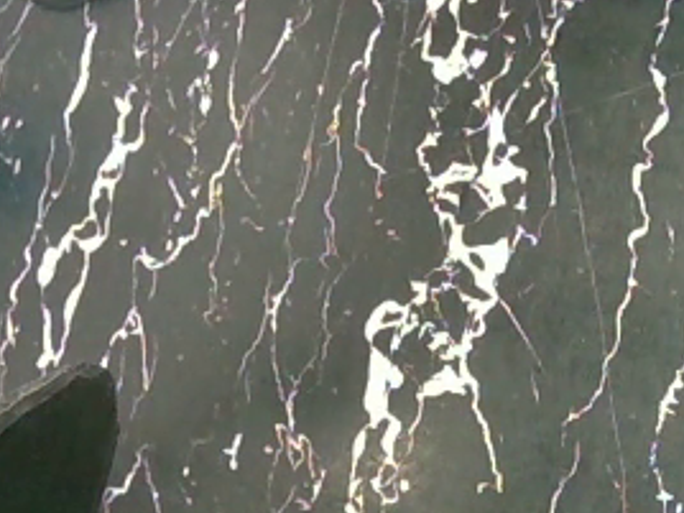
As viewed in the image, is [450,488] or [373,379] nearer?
[450,488]

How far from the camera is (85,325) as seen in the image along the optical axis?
525mm

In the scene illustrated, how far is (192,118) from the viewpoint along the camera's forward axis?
494 millimetres

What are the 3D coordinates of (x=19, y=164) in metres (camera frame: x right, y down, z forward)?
(-0.174, -0.050, 0.570)

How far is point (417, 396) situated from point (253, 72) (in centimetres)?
17.3

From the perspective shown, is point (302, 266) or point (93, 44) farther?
point (93, 44)

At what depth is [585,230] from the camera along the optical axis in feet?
1.203

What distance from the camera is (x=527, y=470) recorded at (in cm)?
37.1

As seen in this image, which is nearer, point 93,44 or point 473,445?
point 473,445

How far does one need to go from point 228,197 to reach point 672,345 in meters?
0.222

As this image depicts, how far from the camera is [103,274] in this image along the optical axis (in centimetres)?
52.1

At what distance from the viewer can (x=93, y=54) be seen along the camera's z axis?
543mm

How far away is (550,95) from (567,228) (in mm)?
52

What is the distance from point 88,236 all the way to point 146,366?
3.15 inches

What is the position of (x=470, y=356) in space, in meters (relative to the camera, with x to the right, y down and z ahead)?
(0.051, 0.039, 0.390)

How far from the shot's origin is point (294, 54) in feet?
1.509

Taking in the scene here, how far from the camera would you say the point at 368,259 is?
0.424 m

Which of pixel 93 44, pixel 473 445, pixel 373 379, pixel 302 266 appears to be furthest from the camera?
pixel 93 44

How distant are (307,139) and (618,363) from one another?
0.175m

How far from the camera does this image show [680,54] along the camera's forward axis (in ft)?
1.151

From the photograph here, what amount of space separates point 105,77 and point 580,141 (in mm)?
270

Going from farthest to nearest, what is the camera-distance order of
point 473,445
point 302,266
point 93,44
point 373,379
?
point 93,44 > point 302,266 > point 373,379 > point 473,445

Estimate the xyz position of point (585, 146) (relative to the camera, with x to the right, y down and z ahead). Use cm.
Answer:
(9.1, -4.1, 37.0)
